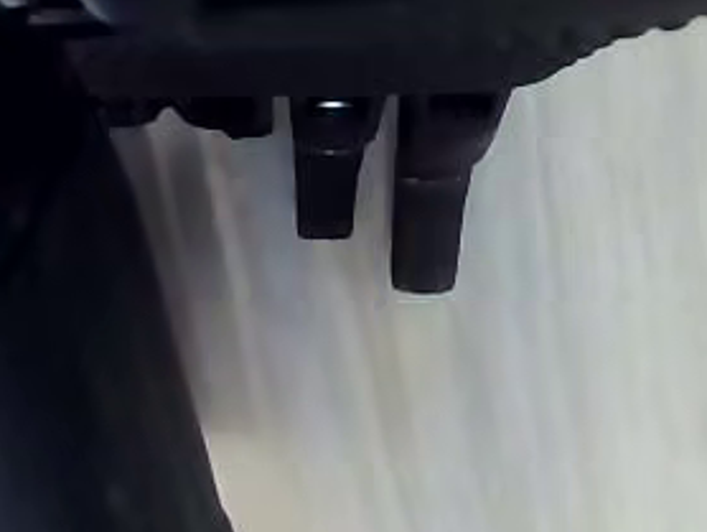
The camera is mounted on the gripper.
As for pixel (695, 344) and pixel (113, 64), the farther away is pixel (695, 344).
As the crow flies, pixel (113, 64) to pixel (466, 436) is 152 millimeters.
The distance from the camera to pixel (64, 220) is 54 millimeters.
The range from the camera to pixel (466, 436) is 200 millimeters.
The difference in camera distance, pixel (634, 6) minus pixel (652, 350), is -104 millimeters.
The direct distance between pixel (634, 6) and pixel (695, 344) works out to 113 millimeters.
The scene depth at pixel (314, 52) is 70 millimeters.
